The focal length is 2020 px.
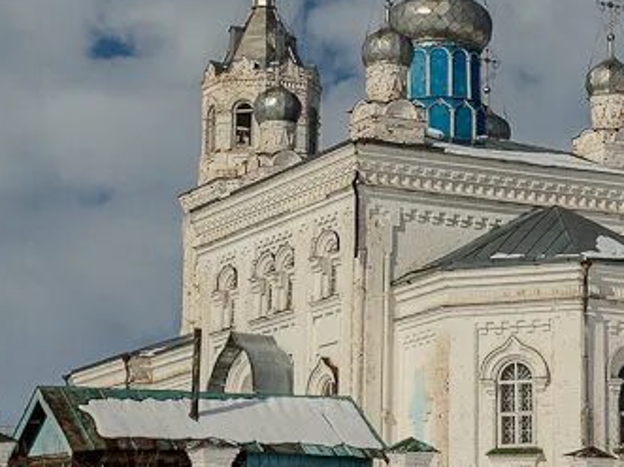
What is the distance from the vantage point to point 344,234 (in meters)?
33.3

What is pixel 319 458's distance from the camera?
25.3m

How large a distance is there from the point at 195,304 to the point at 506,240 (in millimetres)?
8244

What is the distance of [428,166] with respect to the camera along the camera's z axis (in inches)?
1328

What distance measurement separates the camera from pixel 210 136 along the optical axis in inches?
1647

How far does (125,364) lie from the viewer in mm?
40205

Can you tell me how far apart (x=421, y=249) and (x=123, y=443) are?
10.3 meters

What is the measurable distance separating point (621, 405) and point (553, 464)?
1.38m

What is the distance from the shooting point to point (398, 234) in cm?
3329

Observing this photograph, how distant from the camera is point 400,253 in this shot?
33.2 metres

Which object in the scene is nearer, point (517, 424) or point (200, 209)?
point (517, 424)

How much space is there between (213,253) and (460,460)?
351 inches

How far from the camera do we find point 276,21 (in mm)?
43745

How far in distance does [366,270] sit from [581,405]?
4.82 meters

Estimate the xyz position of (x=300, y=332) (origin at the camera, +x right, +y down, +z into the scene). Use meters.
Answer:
(-0.19, 1.67, 34.44)

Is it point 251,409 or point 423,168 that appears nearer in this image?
point 251,409

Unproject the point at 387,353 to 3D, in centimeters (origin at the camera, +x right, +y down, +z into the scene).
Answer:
(122, 192, 3264)

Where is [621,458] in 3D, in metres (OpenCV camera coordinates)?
(4.39, 3.19, 28.73)

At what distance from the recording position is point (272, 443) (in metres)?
25.3

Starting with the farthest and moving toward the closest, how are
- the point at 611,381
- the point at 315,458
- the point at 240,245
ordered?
the point at 240,245, the point at 611,381, the point at 315,458

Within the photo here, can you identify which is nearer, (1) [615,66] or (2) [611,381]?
(2) [611,381]

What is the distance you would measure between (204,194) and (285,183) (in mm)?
4526

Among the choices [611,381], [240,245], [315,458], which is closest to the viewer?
[315,458]
